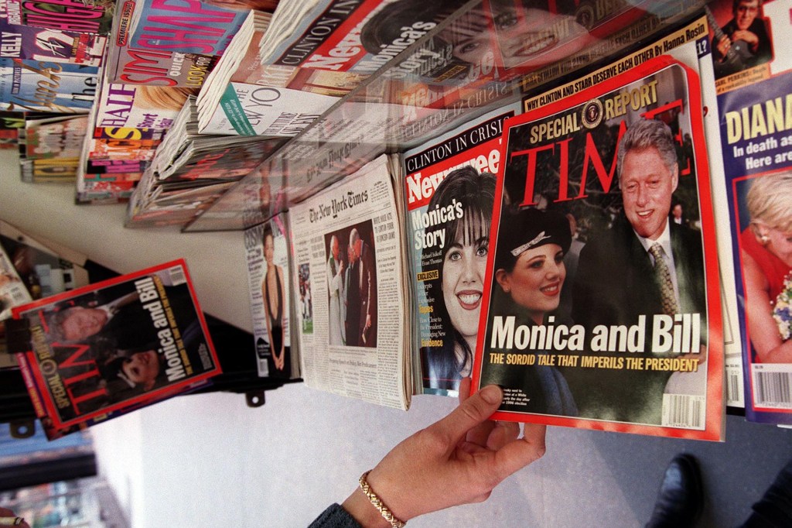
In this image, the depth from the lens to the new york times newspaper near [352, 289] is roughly 117.8 centimeters.
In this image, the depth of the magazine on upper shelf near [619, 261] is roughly 72.3 centimeters.
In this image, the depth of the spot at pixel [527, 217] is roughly 78.7 centimeters.
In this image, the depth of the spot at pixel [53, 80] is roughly 113.4 centimeters.
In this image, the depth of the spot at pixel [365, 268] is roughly 113.3 centimeters.
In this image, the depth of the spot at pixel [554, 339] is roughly 75.6 centimeters.
